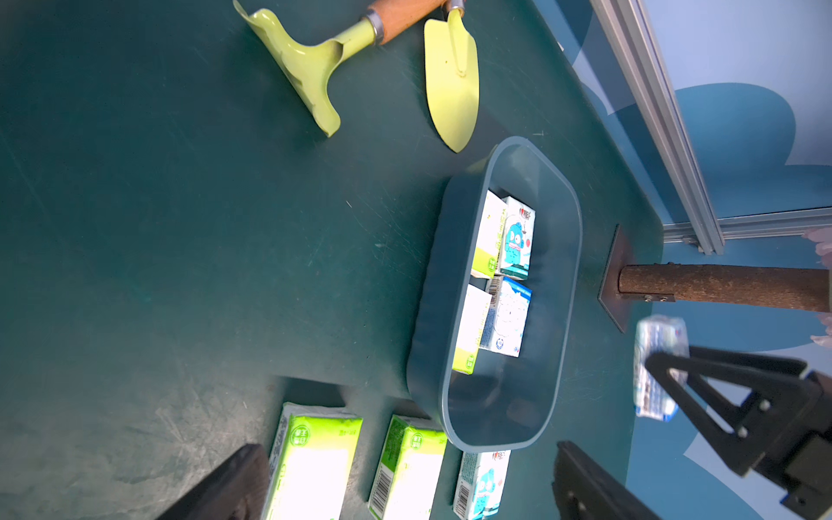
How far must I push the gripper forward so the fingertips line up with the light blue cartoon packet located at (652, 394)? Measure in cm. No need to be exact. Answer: 10 cm
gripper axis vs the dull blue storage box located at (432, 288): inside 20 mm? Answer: No
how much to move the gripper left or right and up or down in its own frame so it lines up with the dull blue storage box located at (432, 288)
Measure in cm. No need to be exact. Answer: Right: 2 cm / down: 3 cm
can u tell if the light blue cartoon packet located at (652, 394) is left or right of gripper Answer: Right
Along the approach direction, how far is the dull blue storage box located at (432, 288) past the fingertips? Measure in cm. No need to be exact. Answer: 15 cm
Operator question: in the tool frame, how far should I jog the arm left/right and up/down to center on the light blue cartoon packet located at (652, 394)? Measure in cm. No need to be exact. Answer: Right: 19 cm / down: 9 cm
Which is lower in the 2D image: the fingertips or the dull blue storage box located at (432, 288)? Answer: The fingertips
